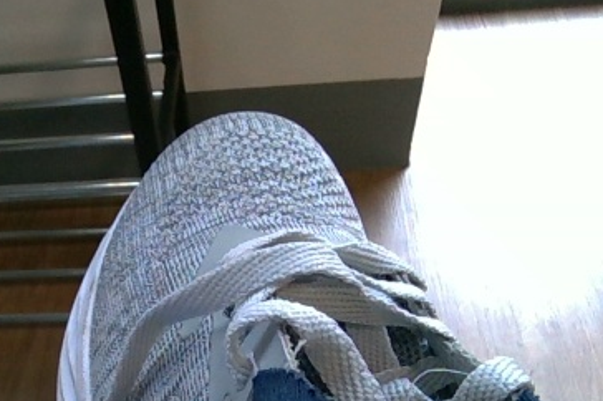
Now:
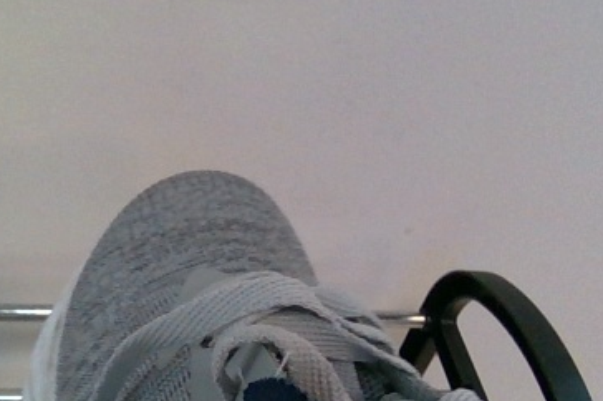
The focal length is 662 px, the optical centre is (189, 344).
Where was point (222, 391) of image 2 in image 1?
moved
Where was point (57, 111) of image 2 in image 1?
out of view
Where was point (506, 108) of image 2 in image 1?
out of view
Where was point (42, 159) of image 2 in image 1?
out of view
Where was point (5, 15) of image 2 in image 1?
out of view
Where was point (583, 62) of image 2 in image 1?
out of view
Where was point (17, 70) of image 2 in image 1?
out of view
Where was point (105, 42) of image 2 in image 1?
out of view
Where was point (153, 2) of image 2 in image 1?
out of view
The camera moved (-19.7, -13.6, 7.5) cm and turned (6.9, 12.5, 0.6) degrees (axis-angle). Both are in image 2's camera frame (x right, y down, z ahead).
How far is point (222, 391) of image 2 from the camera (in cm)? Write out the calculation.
In image 1: it moved, so can't triangulate
Depth ≈ 10.5 cm
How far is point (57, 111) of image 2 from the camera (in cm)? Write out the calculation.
In image 1: out of view, so can't triangulate
Depth ≈ 31.1 cm
